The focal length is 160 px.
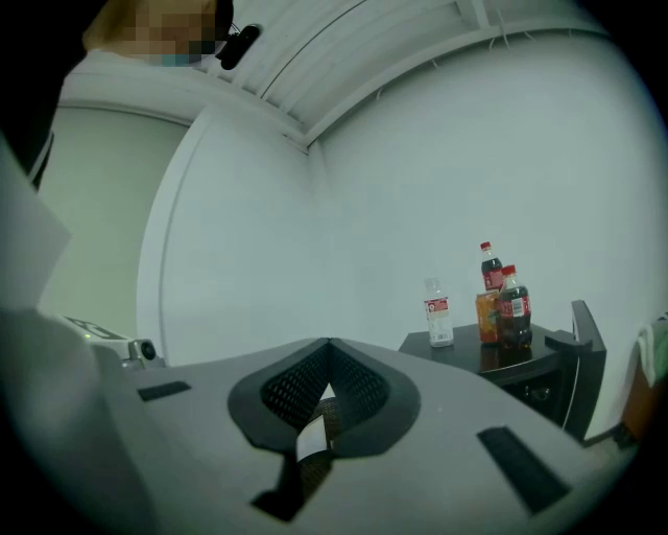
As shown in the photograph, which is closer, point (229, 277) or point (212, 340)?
point (212, 340)

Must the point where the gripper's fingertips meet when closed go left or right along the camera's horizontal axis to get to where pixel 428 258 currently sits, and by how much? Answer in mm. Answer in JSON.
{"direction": "right", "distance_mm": 513}

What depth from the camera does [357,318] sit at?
0.969 metres

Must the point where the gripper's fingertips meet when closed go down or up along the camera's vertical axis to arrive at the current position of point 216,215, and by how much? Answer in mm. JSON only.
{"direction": "up", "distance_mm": 290}

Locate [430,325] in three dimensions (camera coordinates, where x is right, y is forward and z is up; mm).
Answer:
(258, 354, -165)

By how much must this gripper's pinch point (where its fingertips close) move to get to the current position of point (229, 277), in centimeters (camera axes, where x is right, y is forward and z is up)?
(-47.5, 55.5, -1.9)

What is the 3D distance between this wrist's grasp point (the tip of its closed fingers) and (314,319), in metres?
0.905

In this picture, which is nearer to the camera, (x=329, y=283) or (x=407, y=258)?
(x=407, y=258)

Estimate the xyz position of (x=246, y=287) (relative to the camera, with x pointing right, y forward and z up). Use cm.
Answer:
(-41.6, 71.1, -12.6)

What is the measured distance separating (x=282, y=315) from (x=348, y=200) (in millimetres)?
888

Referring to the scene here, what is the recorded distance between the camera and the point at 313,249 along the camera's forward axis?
1.120m

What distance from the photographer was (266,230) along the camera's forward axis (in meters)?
0.883

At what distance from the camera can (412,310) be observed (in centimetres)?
76.7

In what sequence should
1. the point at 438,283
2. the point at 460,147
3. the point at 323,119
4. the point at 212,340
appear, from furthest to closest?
the point at 323,119 → the point at 460,147 → the point at 212,340 → the point at 438,283

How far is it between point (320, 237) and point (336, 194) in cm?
36.1

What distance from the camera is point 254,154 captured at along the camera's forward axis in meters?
0.946

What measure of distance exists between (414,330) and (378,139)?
1.312m

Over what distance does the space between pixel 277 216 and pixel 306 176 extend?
609 millimetres

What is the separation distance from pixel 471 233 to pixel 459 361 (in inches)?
26.25

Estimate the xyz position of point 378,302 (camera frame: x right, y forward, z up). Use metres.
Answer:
(0.278, 0.896, -0.239)

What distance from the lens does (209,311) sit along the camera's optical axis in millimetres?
556

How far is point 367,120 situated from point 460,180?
94.0 centimetres

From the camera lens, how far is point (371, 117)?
3.365 ft

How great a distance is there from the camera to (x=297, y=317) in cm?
87.3

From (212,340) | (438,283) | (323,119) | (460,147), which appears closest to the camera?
(438,283)

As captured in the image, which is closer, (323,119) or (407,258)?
(407,258)

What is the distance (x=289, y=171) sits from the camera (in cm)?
116.8
